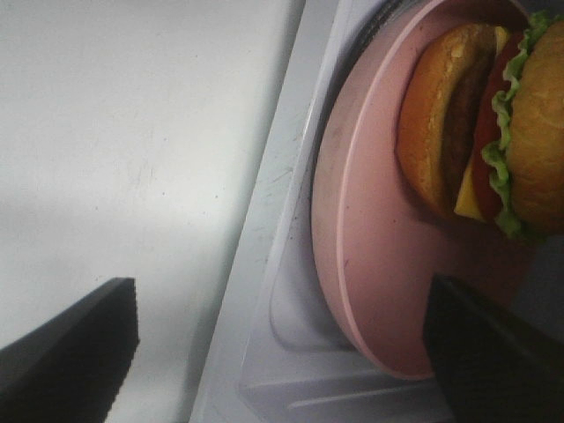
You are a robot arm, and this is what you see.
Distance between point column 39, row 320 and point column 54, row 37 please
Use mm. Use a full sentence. Going straight from point column 39, row 320 to point column 54, row 37 covers 127 millimetres.
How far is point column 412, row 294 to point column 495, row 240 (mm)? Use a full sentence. The Euclidean distance from point column 412, row 294 to point column 495, row 240 measures 77 millimetres.
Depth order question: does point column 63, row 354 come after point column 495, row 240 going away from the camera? No.
